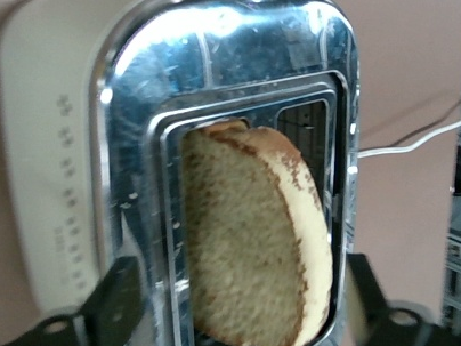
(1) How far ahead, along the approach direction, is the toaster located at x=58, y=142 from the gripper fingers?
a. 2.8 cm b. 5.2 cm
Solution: a
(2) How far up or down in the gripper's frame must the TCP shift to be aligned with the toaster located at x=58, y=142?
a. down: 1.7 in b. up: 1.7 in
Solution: b
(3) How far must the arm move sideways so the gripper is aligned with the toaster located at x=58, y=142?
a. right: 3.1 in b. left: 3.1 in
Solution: b
